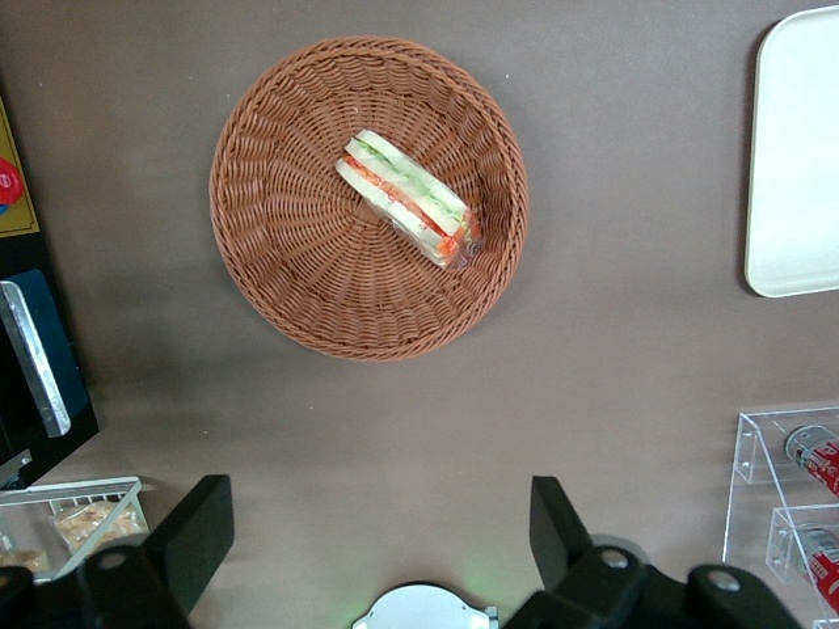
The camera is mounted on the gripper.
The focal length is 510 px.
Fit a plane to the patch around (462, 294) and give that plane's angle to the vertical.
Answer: 35 deg
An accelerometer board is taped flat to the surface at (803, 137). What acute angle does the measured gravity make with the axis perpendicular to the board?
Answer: 1 deg
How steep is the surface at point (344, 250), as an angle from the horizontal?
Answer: 1 deg
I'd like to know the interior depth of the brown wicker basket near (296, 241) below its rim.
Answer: 5 centimeters
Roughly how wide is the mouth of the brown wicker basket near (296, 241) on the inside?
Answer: 27 centimeters
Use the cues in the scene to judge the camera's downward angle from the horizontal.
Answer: 72 deg
